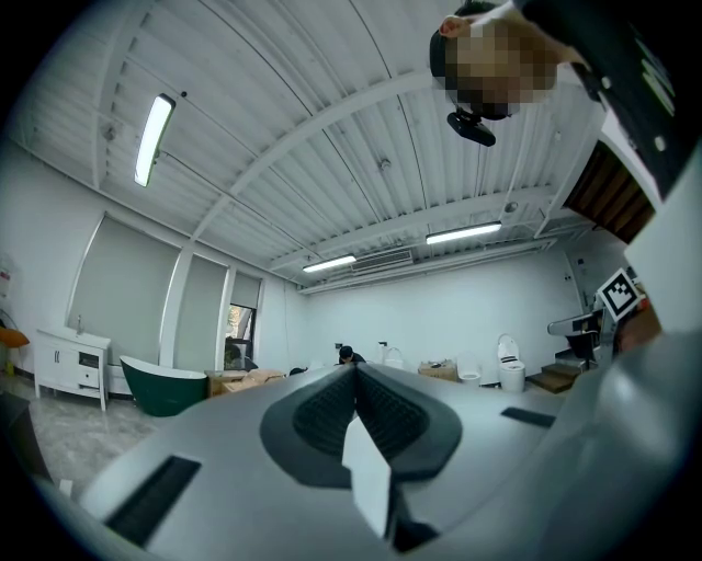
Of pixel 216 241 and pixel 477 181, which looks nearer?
pixel 477 181

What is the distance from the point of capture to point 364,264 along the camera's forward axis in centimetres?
336.0

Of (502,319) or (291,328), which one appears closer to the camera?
(502,319)

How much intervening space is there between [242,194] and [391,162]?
1859mm

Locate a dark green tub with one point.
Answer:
[165, 389]

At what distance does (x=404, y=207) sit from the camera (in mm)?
2170

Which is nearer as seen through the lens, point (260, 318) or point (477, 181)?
point (477, 181)

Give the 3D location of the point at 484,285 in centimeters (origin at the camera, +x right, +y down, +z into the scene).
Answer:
(264.4, 8.6, 280.3)

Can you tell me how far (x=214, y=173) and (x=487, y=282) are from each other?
4720 millimetres

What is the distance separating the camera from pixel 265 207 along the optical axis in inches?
81.54

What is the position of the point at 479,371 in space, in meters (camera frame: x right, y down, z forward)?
(2.425, 1.728, 2.450)

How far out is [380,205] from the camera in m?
2.139

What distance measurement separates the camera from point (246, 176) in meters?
1.375

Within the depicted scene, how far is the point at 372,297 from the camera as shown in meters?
3.883

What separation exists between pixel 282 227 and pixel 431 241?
233.9 cm

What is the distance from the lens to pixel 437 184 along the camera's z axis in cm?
175.5

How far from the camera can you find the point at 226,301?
2.780 m

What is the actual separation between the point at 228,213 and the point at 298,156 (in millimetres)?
1473
